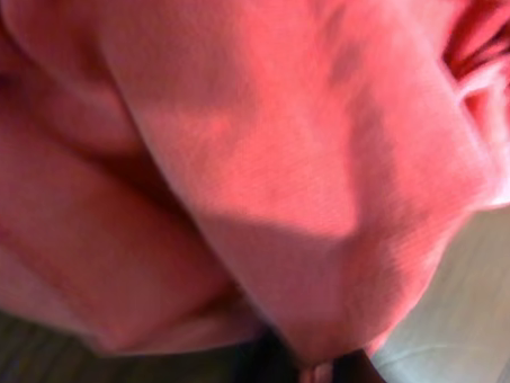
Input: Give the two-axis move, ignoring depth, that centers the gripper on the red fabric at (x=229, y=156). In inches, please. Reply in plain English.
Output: 0.7 inches to the left and 1.8 inches up, then it's aligned.
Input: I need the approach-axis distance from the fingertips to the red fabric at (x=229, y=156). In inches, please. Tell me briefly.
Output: Roughly 0.3 inches.
